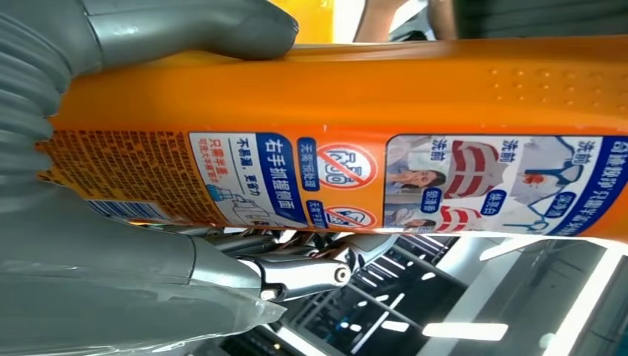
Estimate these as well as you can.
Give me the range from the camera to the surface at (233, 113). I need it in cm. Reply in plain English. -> 8.9 cm.
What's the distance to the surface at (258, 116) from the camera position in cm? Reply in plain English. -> Roughly 8.8 cm.
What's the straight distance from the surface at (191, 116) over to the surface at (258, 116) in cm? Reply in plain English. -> About 2.0 cm.
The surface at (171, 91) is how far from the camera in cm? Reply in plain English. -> The surface at (171, 91) sits about 9.1 cm away.
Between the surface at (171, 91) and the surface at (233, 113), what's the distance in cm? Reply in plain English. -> Approximately 2.0 cm.
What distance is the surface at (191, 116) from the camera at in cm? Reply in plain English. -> Close to 9.1 cm.
